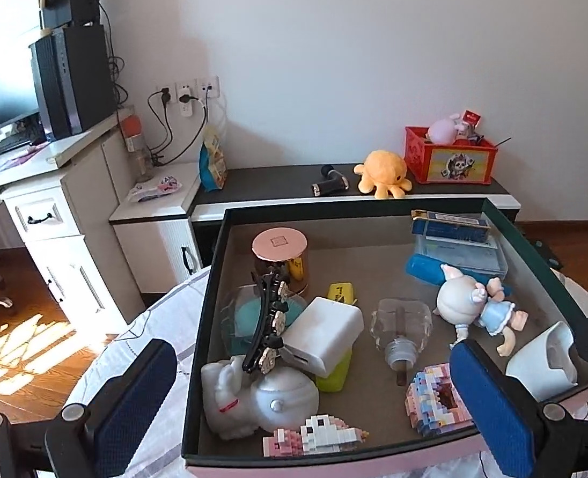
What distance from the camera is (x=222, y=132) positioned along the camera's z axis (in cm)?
126.2

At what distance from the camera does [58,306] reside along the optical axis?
4.186 ft

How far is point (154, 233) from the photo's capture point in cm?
105.3

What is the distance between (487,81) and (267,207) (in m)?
1.354

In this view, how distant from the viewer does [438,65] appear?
3.657ft

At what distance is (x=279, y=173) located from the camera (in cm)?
128.0

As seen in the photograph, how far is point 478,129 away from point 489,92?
0.603 ft

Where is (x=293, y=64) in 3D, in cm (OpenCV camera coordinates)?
(-0.9, -65.6, 112.2)

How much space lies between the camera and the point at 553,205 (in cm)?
148.9

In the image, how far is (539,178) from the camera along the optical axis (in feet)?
4.572

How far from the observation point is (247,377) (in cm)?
18.3

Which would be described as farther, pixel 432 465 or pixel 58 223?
pixel 58 223

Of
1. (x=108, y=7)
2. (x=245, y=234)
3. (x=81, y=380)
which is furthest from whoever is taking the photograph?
(x=108, y=7)

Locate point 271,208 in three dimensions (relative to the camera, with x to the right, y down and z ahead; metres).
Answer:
(-0.022, -0.030, 0.321)

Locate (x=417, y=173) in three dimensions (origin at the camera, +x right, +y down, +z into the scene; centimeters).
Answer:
(47.4, -25.5, 119.5)

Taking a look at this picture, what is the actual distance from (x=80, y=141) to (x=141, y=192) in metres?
0.320

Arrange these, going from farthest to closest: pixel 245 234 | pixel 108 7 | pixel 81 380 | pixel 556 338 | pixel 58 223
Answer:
pixel 108 7 → pixel 58 223 → pixel 245 234 → pixel 81 380 → pixel 556 338

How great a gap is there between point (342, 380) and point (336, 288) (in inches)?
3.57

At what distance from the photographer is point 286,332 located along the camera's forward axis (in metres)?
0.217

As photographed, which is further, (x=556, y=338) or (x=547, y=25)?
(x=547, y=25)

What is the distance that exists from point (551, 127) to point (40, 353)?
262.6cm

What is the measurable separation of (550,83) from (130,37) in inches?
73.70
